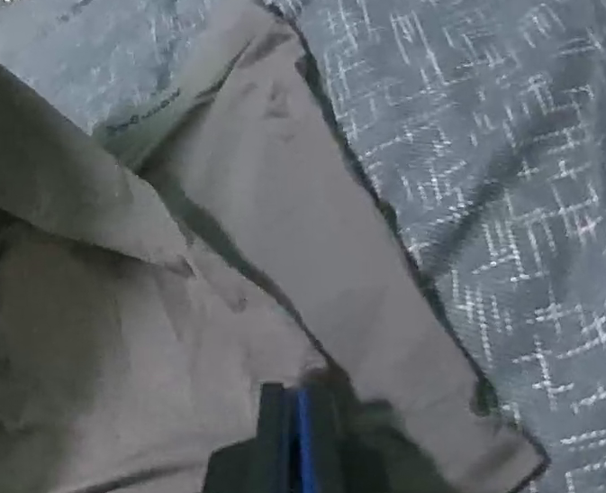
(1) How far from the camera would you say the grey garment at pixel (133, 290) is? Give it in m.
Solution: approximately 0.193 meters
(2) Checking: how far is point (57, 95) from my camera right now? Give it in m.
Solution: approximately 0.361 meters
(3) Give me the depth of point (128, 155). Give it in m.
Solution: approximately 0.233 meters
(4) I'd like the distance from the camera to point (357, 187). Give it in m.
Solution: approximately 0.162 meters
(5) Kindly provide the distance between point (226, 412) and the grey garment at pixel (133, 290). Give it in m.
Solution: approximately 0.065 meters
